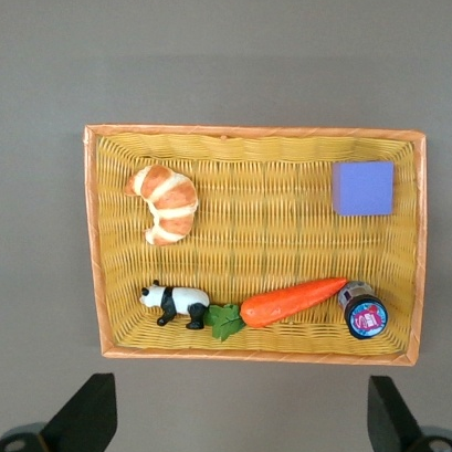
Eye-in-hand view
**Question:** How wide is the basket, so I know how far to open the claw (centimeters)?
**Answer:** 28.0

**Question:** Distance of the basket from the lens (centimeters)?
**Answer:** 56.7

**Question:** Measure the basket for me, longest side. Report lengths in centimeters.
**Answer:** 39.9

